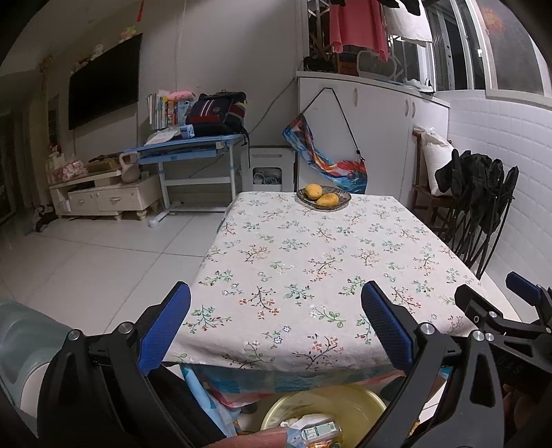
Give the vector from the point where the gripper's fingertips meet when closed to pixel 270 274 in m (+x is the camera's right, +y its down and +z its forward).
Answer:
(-0.006, 0.041, 0.181)

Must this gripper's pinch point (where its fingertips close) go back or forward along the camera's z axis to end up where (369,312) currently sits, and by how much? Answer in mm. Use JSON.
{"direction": "back", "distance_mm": 36}

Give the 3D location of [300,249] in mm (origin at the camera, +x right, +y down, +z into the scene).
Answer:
(45, 45, 374)

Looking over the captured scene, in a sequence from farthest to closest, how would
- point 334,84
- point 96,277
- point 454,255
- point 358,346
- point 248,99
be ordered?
point 248,99 → point 334,84 → point 96,277 → point 454,255 → point 358,346

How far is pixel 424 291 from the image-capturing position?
0.252m

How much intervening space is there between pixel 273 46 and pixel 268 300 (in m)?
1.693

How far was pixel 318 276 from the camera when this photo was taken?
0.309 meters

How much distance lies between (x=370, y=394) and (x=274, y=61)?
70.69 inches

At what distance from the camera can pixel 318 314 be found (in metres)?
0.240

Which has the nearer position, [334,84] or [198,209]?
[334,84]

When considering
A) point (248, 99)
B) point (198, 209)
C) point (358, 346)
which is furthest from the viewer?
point (198, 209)

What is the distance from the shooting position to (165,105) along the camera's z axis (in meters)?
1.252

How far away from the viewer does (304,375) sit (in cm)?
22.5

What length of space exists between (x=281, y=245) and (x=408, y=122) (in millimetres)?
1410

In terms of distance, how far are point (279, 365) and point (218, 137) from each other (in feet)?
3.466

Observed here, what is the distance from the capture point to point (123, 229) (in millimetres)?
1320

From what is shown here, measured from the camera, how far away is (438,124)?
1.108 meters

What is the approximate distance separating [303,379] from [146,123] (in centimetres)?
200.5

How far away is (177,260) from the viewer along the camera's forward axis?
102.9 centimetres

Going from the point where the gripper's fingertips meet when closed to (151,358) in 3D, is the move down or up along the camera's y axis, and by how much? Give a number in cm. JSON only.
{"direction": "down", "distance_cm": 1.7}

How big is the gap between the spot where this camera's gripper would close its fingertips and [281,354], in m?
0.125

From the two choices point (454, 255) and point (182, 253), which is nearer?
point (454, 255)

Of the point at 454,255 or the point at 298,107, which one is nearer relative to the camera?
the point at 454,255

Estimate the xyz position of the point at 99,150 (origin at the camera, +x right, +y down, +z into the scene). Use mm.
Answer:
(-1822, -770, 1549)

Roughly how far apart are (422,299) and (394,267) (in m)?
0.084

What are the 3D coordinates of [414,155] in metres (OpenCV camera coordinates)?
(1.019, -0.496, 1.248)

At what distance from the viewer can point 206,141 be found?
1.093 m
